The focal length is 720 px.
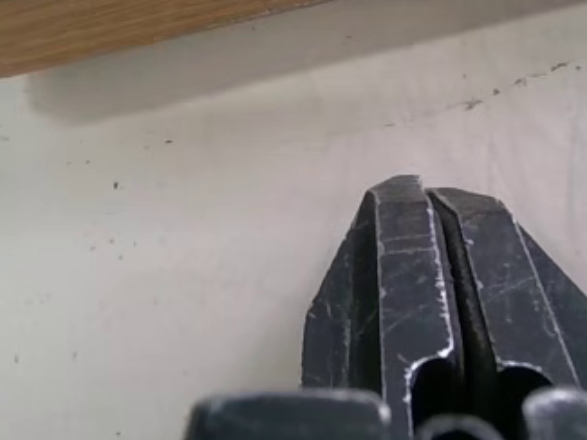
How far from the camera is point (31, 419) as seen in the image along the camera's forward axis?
120 millimetres

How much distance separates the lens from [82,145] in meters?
0.127

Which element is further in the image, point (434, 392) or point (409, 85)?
point (409, 85)

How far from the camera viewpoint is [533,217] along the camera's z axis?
0.376ft

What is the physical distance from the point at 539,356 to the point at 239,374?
5.9cm

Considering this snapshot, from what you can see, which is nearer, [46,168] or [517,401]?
[517,401]

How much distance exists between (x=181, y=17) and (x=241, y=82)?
0.015m

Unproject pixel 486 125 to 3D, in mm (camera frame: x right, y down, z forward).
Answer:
(34, -17, 121)

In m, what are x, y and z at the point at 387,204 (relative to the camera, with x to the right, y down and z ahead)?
(0.011, -0.002, 0.082)

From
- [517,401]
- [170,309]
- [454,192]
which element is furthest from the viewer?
[170,309]

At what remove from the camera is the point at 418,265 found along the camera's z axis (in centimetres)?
7.2

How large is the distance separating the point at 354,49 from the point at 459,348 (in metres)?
0.078

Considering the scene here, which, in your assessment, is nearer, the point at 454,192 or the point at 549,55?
the point at 454,192

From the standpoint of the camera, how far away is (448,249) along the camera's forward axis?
0.076 metres

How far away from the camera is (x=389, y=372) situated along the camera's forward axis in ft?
0.200

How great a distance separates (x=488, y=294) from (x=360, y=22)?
7.7cm

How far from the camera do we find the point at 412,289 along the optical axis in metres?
0.069

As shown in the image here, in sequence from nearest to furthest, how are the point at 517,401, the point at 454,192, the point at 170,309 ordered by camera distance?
the point at 517,401 < the point at 454,192 < the point at 170,309

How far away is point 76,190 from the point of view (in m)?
0.123

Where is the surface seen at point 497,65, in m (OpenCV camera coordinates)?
(0.037, -0.028, 0.126)

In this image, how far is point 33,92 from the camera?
13.2 centimetres
